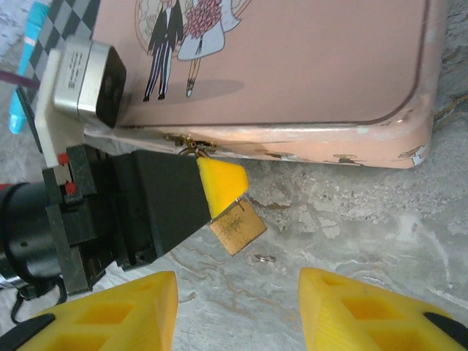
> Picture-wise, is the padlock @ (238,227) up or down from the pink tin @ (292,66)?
down
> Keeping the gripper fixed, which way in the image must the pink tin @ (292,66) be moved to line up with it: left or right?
left
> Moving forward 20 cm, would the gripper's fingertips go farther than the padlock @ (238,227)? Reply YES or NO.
YES
